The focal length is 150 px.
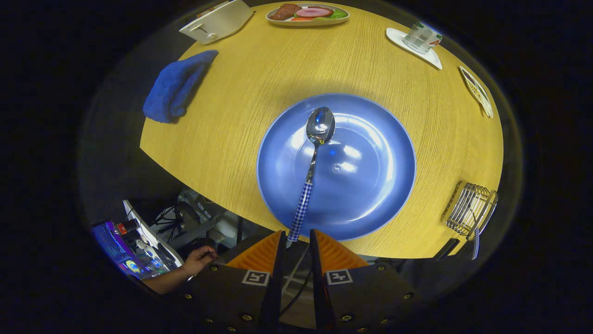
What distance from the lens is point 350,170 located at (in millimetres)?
195

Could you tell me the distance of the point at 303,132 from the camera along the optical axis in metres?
0.193

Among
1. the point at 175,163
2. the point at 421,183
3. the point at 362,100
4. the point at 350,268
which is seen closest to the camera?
the point at 350,268

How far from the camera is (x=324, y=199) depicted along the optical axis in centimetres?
20.5

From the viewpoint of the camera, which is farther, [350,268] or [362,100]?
[362,100]

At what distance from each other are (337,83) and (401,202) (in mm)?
212

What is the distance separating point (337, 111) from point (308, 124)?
0.146 feet

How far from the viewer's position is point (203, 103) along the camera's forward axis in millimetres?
224

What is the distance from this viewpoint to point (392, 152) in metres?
0.177

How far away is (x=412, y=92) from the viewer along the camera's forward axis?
0.161m

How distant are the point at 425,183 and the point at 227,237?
1.389 m

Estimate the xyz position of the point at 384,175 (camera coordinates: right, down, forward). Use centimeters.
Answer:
(11.6, 0.3, 18.6)

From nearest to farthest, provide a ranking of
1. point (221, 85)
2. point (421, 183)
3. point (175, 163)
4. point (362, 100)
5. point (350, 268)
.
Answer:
point (350, 268), point (362, 100), point (421, 183), point (221, 85), point (175, 163)

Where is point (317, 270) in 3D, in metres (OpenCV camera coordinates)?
(0.011, 0.073, 0.080)

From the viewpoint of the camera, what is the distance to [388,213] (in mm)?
178

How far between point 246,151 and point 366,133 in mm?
177

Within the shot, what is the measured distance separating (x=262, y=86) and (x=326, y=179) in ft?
0.637

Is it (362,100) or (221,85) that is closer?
(362,100)

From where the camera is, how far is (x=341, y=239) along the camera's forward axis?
0.600 ft

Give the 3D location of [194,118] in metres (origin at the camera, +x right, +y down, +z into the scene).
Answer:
(-0.214, -0.125, 0.233)

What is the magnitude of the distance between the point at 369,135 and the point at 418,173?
10.9 cm

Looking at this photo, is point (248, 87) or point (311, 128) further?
point (248, 87)

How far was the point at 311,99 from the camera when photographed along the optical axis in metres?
0.162
